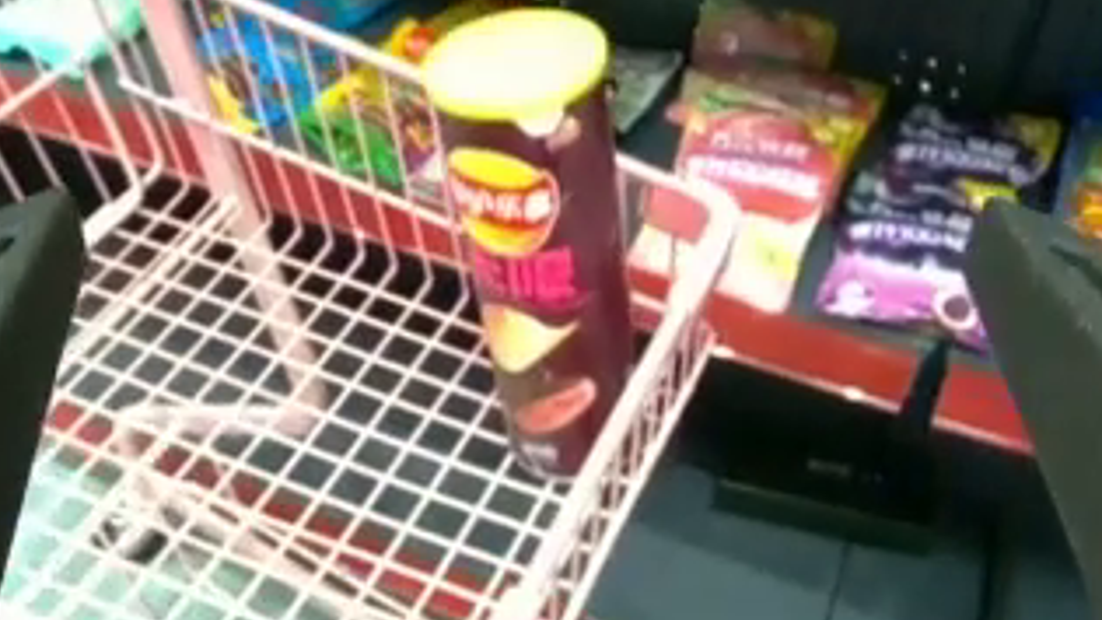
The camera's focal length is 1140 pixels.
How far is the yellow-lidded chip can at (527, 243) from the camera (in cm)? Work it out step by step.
Actual span ≈ 6.1 cm
Edge pixels: (467, 249), (620, 235)
Apparent span = √((620 - 467)² + (249 - 235)²) = 154 px
Distance from the camera = focal length · actual span / apparent span = 1140 · 6.1 / 154 = 45.2 cm
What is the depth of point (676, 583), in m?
1.038
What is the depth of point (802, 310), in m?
0.737
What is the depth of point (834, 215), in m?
0.799
